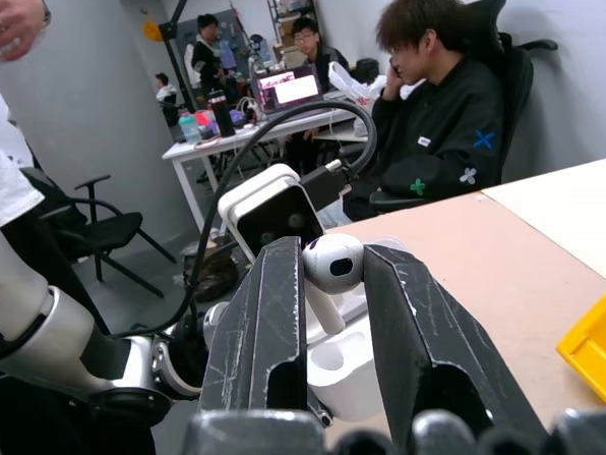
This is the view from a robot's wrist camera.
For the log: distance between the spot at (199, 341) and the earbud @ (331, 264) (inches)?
My estimate is 9.7 inches.
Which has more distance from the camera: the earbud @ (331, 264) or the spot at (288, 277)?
The earbud @ (331, 264) is further away.
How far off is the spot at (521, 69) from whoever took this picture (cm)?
The camera is 103.4 centimetres from the spot at (521, 69).
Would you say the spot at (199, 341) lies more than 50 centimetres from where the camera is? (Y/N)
N
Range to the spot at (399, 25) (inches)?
I'd say 40.5 inches.
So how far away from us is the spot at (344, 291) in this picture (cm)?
10.2 centimetres, roughly.
